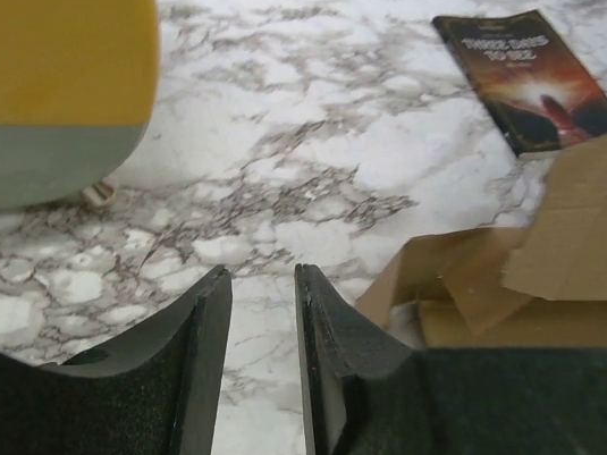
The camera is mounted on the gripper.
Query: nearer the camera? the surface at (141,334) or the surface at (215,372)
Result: surface at (141,334)
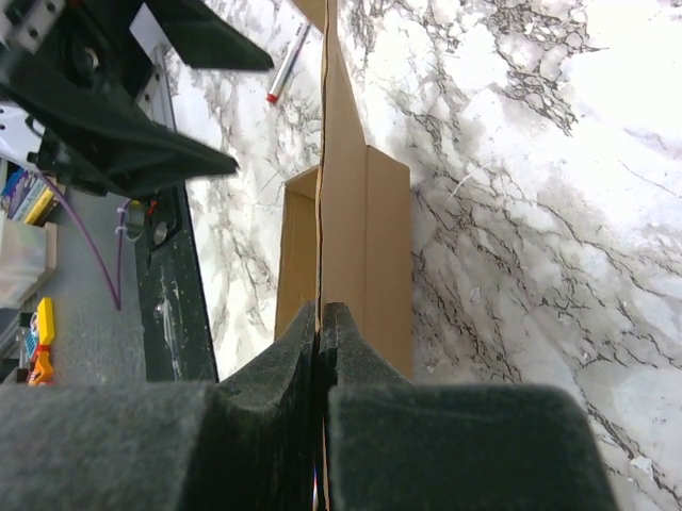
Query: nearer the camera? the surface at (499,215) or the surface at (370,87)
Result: surface at (499,215)
